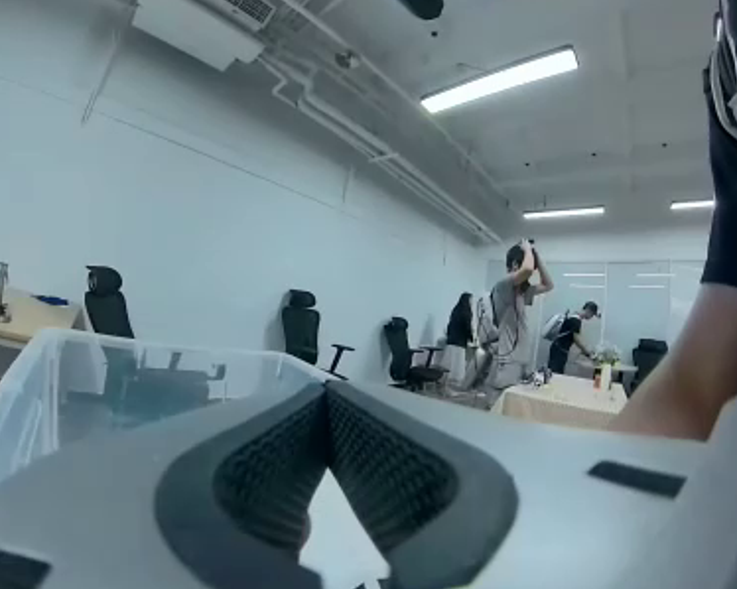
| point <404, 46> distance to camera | 2.21 meters |
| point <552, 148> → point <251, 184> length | 4.08 meters |
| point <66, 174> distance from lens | 1.29 meters |
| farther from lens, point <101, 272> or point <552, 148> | point <552, 148> |
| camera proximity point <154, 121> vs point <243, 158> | point <154, 121> |
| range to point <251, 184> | 2.36 meters |
